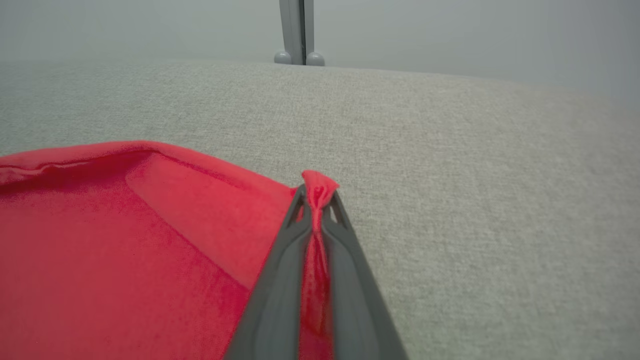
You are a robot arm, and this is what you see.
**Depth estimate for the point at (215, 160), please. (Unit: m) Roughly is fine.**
0.15

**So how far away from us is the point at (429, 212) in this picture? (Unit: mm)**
137

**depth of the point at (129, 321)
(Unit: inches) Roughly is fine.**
4

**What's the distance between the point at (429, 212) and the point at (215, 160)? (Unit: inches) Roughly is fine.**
5

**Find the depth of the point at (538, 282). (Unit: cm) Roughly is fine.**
11

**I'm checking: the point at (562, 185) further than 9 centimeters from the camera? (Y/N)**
Y

